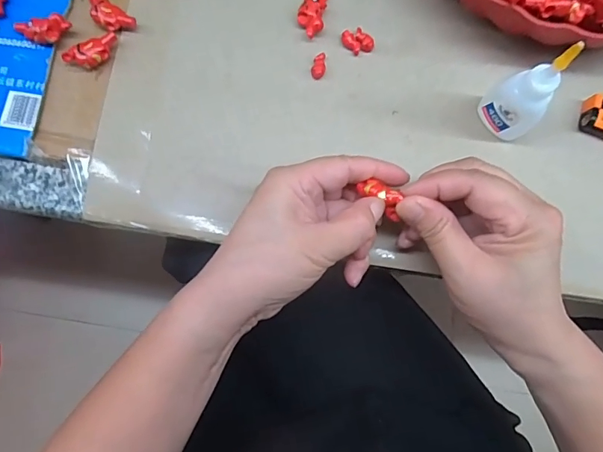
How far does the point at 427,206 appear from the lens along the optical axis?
0.794 ft

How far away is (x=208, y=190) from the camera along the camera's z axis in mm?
293

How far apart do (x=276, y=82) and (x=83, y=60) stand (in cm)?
13.3

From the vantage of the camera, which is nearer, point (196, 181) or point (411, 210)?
point (411, 210)

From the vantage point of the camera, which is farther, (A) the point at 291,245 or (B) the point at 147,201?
(B) the point at 147,201

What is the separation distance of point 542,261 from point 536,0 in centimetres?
15.4

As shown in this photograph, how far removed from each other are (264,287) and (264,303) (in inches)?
0.50

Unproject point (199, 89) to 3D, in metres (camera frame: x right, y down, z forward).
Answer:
(-0.072, -0.096, 0.302)

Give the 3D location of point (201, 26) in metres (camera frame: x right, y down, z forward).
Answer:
(-0.072, -0.144, 0.309)

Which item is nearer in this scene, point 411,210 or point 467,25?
point 411,210

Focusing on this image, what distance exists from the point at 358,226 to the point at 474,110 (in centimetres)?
13.7

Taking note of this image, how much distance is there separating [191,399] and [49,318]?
98.5cm

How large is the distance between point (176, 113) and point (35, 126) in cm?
9.7

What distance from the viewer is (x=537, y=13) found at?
26.4cm

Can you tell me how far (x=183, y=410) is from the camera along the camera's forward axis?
241mm

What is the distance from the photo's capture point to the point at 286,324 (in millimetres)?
312

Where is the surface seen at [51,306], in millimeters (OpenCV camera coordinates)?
(-613, 198, 1037)

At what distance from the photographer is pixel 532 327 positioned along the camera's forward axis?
234mm

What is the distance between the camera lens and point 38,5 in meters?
0.307

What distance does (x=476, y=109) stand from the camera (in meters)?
0.300

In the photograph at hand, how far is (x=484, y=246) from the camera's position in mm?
238
